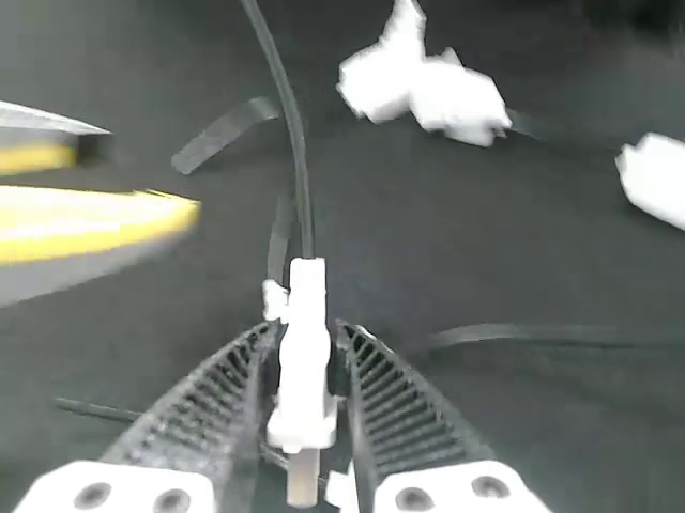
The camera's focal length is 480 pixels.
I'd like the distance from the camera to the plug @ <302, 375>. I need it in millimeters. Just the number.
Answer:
118
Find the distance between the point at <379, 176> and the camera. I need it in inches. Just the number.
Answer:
11.5
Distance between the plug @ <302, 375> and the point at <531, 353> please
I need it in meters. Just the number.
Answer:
0.156
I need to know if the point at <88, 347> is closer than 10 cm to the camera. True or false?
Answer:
False
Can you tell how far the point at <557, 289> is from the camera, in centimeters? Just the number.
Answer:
25.1
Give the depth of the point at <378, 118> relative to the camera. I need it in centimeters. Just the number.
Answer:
31.7
